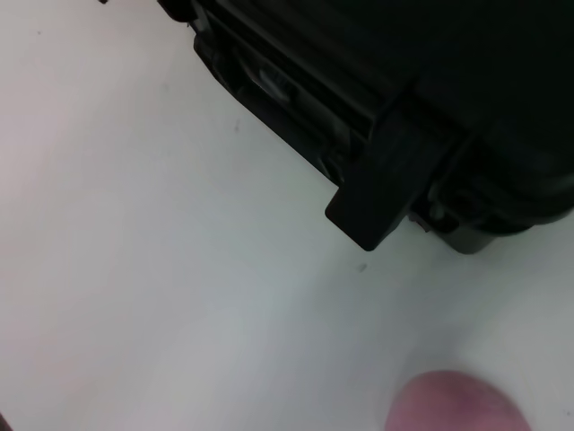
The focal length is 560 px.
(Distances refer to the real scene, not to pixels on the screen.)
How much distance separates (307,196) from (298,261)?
1.56 inches

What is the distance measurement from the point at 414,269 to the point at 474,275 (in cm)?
3.1

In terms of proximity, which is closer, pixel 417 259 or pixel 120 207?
pixel 417 259

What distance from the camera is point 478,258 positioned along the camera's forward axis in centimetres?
30.5

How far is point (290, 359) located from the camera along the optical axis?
0.31 m

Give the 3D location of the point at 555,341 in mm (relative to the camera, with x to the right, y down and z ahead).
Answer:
(144, 67, 286)

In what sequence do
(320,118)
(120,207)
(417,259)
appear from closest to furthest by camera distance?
1. (320,118)
2. (417,259)
3. (120,207)

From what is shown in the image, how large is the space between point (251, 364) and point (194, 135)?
0.15 m

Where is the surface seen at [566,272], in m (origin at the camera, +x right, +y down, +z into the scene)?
(0.154, 0.032, 0.294)

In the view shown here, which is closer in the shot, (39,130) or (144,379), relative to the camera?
(144,379)

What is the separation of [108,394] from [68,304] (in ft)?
0.20

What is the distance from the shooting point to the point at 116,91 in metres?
0.38

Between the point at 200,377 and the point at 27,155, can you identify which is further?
the point at 27,155

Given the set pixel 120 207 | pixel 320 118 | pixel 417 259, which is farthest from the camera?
pixel 120 207

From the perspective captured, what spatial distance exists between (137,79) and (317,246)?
16.8 cm

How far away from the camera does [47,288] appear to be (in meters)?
0.35

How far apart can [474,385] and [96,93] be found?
293 mm

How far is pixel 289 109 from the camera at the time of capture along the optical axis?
0.987 feet

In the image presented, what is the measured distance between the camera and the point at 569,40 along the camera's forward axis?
0.20 meters

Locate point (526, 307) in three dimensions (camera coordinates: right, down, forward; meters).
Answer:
(0.132, 0.051, 0.294)

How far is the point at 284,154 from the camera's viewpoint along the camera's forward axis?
1.116 ft

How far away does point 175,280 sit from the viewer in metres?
0.34

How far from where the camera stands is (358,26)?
0.701 feet
